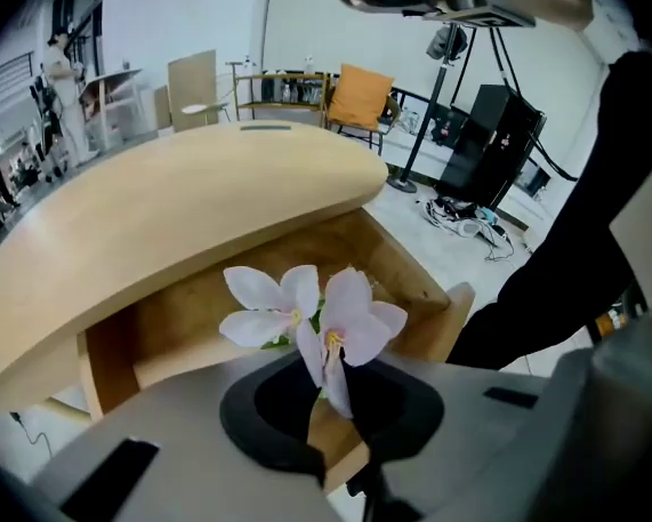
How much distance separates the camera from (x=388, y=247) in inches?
8.20

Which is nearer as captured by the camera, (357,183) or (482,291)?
(357,183)

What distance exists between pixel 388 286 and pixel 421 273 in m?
0.05

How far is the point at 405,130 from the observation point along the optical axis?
1279 millimetres

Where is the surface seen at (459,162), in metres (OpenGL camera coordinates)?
(1.127, 0.825, -1.124)

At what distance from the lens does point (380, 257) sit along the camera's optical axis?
0.22m

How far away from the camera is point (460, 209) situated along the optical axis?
1.12m

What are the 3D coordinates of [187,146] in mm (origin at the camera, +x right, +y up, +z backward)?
(-243, 200, -221)

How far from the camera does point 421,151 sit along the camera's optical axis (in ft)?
4.18

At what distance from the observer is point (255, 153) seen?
206 millimetres

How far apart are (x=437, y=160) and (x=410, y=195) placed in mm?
523

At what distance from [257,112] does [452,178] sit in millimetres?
1846

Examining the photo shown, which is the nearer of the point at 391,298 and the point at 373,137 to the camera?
the point at 391,298

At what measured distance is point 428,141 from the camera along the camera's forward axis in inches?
48.48

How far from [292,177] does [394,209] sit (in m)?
1.06

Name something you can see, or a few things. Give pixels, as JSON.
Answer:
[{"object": "flower", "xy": [305, 314]}]

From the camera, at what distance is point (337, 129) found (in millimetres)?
1240
